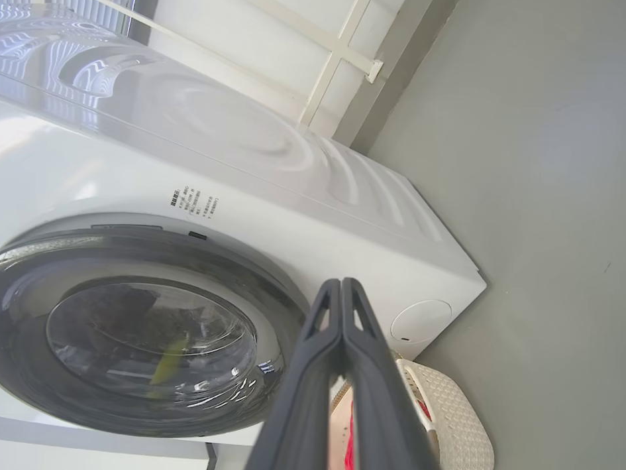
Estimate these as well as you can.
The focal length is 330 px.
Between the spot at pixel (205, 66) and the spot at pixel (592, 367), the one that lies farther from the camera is the spot at pixel (205, 66).
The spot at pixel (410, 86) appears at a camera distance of 97.0 cm.
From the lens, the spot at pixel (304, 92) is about 107.8 cm away.
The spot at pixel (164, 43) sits 97.1 cm from the camera.
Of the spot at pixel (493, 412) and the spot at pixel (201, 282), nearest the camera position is the spot at pixel (201, 282).
